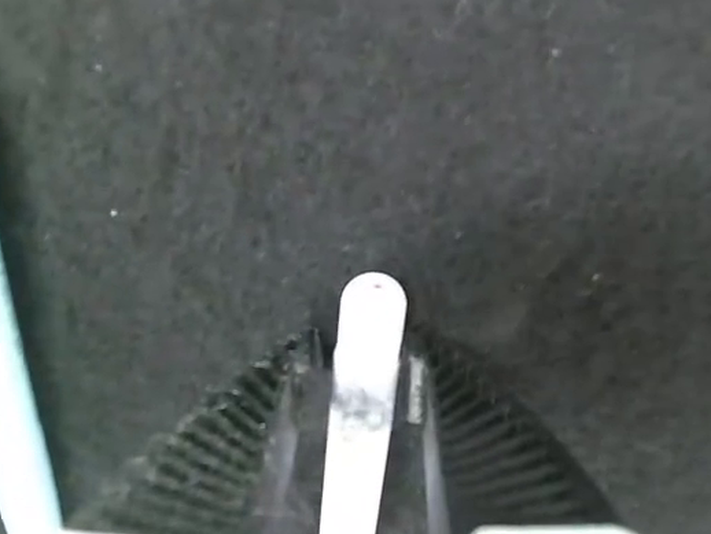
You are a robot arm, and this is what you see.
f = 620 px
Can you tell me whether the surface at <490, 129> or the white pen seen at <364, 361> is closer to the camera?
surface at <490, 129>
